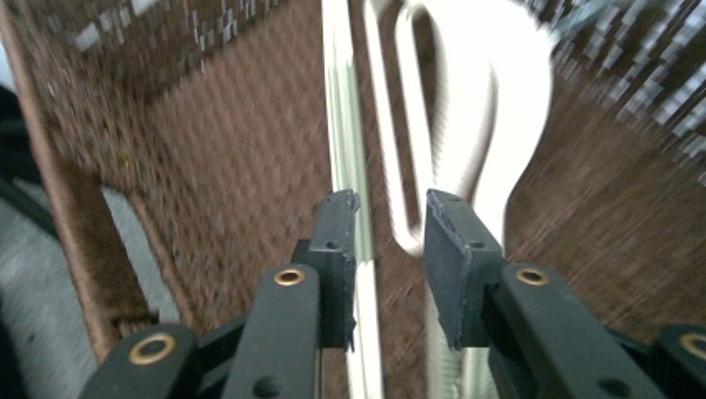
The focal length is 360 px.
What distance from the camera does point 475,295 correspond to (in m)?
0.08

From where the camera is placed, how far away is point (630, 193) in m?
0.20

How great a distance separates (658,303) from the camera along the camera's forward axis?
0.18 meters

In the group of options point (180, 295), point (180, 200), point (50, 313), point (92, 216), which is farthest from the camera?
point (50, 313)

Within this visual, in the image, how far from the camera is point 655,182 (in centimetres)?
19.8

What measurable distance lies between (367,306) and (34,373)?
1142 mm

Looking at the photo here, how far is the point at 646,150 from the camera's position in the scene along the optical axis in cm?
20.4

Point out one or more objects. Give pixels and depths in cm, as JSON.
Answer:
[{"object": "thin pale rod", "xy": [345, 125], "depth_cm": 25.6}]

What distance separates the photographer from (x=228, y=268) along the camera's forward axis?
23.4 centimetres

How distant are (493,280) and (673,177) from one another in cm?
19.0

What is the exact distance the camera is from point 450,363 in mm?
192

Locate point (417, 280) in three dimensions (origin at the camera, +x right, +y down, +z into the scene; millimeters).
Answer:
(38, 48, 214)

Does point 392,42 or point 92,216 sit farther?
point 392,42

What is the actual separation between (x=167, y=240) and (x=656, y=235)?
261 millimetres

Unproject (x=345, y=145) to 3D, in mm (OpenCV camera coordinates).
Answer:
(-6, -37, 251)

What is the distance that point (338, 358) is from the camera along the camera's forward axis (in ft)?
0.69

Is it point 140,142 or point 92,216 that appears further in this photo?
point 140,142

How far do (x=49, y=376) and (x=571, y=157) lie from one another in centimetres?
122.2
